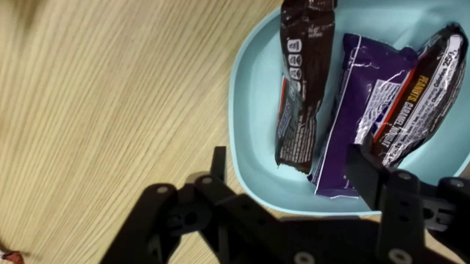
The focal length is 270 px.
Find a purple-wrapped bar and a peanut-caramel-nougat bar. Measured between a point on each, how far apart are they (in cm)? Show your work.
Purple-wrapped bar: at (347, 121), depth: about 20.0 cm
Peanut-caramel-nougat bar: at (419, 99), depth: about 18.6 cm
Gap across the image: about 4.6 cm
Depth gap = 20.0 - 18.6 = 1.4 cm
Distance = sqrt(gap across the image^2 + depth gap^2) = sqrt(4.6^2 + 1.4^2) = 4.8 cm
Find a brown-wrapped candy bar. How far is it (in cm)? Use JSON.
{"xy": [307, 84], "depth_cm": 17.5}
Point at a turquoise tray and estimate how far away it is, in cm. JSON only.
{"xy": [238, 109], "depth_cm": 20.9}
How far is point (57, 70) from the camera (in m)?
0.222
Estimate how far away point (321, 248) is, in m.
0.082
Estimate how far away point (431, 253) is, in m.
0.077
